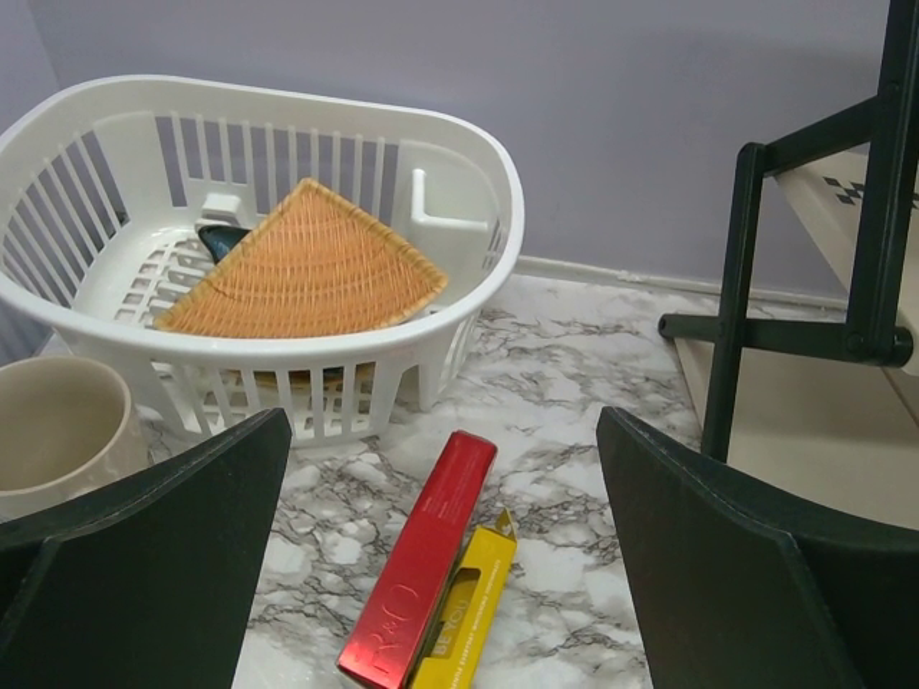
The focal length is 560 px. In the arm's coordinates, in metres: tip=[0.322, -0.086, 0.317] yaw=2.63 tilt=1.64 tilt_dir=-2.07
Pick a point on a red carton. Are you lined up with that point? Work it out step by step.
Red carton: pixel (381, 652)
Spot straight below the gripper: (381, 674)
Error right in the image ≈ -0.002 m
Error up in the image ≈ 0.012 m
Image right, in the arm's axes = (cos(yaw), sin(yaw)) = (cos(2.63), sin(2.63)) = (-0.872, 0.490)
Image up, in the arm's axes = (-sin(yaw), cos(yaw)) = (-0.490, -0.872)
Move = error right × image right + error up × image up = -0.002 × (-0.872, 0.490) + 0.012 × (-0.490, -0.872) = (-0.004, -0.011) m
Target = tip + move = (0.322, -0.086) + (-0.004, -0.011) = (0.318, -0.097) m
Length of the move = √((-0.004)² + (-0.011)²) = 0.012 m
Lined up (within 0.02 m)? 0.012 < 0.02, so yes
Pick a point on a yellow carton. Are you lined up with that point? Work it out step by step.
Yellow carton: pixel (448, 668)
Spot straight below the gripper: (381, 674)
Error right in the image ≈ 0.041 m
Error up in the image ≈ 0.007 m
Image right, in the arm's axes = (cos(yaw), sin(yaw)) = (cos(2.63), sin(2.63)) = (-0.872, 0.490)
Image up, in the arm's axes = (-sin(yaw), cos(yaw)) = (-0.490, -0.872)
Move = error right × image right + error up × image up = 0.041 × (-0.872, 0.490) + 0.007 × (-0.490, -0.872) = (-0.039, 0.014) m
Target = tip + move = (0.322, -0.086) + (-0.039, 0.014) = (0.283, -0.072) m
Length of the move = √((-0.039)² + 0.014²) = 0.041 m
Lined up (within 0.02 m)? 0.041 ≥ 0.02, so no
